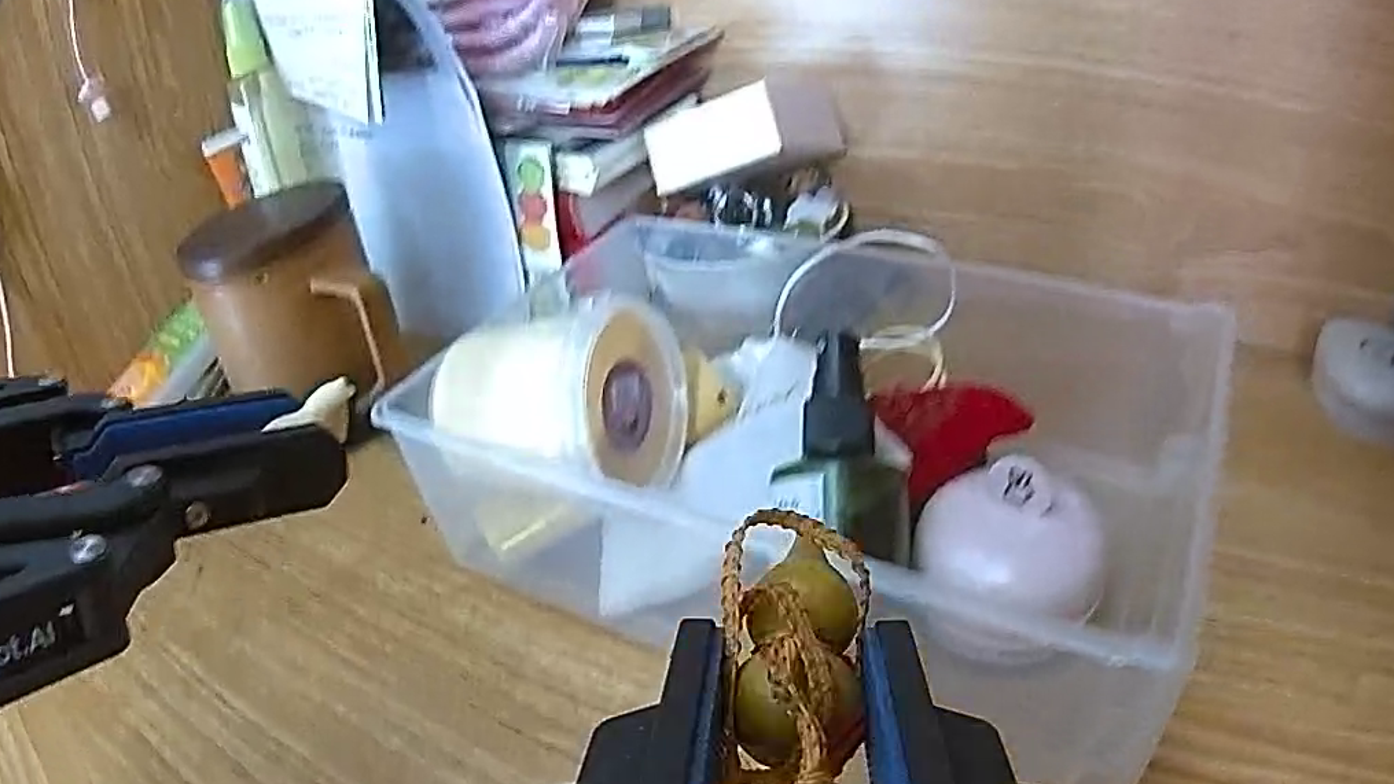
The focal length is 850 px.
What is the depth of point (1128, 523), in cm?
29.7
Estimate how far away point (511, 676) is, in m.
0.27
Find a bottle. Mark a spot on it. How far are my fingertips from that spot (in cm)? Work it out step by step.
Where the fingertips would meet: at (791, 676), depth ≈ 12.9 cm
Bottle: at (848, 486), depth ≈ 23.6 cm
Forward = object depth - fingertip depth = 23.6 - 12.9 = 10.7 cm
Right of the fingertips ≈ 1.7 cm
Down from the fingertips ≈ -2.4 cm
Distance = sqrt(forward^2 + right^2 + down^2) = sqrt(10.7^2 + 1.7^2 + (-2.4)^2) = 11.1 cm
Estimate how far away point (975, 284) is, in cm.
30.8
